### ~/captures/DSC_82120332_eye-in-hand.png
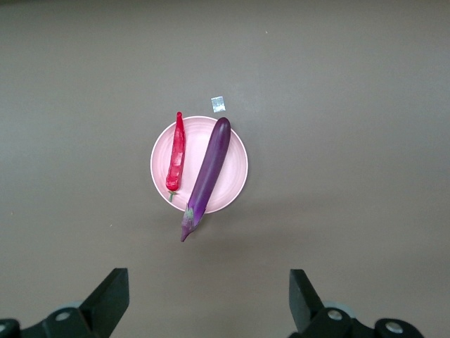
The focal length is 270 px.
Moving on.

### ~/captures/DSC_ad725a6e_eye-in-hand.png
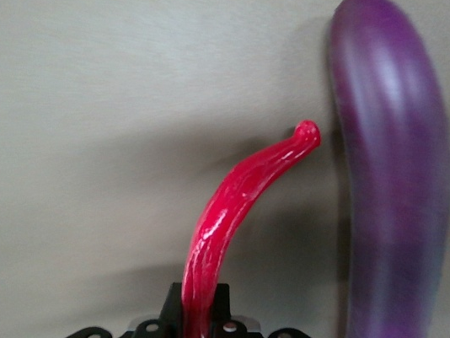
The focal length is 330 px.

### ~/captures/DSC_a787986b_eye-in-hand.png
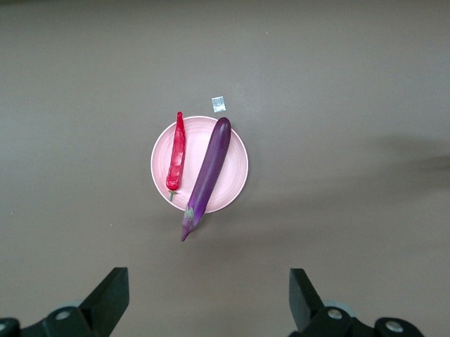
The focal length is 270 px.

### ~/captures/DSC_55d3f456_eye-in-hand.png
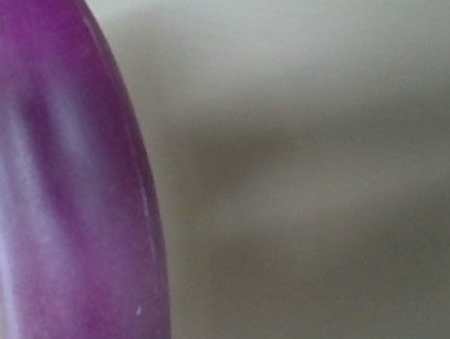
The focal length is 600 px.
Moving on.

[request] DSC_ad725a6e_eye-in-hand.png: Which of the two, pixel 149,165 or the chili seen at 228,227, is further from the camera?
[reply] Pixel 149,165
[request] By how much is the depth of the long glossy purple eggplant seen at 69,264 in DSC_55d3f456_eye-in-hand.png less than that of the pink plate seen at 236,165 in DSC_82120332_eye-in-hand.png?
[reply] 0.447 m
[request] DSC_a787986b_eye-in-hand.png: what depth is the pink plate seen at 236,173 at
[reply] 0.558 m
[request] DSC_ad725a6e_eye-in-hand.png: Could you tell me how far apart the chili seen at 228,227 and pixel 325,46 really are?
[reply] 0.095 m
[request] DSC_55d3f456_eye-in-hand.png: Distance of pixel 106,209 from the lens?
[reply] 0.112 m
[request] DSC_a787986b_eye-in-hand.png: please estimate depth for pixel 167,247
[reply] 0.595 m
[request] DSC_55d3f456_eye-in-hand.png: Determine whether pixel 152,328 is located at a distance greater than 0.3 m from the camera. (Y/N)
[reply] N
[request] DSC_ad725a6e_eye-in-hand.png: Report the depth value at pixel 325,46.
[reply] 0.155 m
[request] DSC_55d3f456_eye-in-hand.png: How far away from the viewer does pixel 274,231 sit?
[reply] 0.244 m
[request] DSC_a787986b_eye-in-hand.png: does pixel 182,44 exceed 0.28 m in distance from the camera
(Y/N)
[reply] Y
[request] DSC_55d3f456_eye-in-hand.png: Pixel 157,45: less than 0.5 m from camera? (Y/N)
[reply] Y
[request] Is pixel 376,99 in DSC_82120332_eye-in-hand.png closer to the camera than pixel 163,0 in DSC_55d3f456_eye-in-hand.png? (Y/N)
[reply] N
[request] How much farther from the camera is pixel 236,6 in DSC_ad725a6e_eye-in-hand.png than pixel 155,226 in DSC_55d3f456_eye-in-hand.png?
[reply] 0.027 m
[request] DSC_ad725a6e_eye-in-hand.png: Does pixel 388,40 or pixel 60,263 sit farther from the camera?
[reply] Pixel 60,263
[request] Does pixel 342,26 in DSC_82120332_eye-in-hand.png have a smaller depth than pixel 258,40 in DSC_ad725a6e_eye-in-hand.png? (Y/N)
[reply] N
